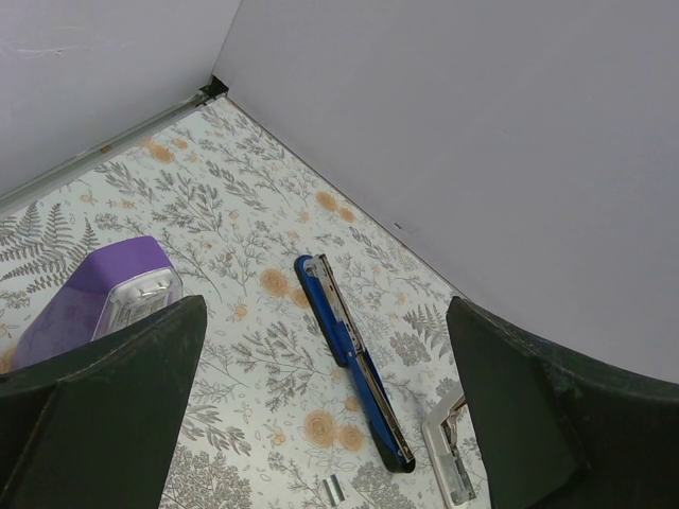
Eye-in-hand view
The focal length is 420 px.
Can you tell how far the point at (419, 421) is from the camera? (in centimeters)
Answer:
In this image, the depth of the point at (419, 421) is roughly 53.4 cm.
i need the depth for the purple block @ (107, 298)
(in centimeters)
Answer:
The purple block @ (107, 298) sits 21.1 cm from the camera.
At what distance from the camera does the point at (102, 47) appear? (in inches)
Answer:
Seen from the camera, the point at (102, 47) lies at a depth of 16.2 in.
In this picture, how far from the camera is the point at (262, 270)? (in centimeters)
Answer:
The range from the camera to the point at (262, 270) is 52.5 cm.
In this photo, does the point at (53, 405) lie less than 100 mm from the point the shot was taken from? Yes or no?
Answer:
yes
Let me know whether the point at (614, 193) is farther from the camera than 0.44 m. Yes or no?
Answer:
yes
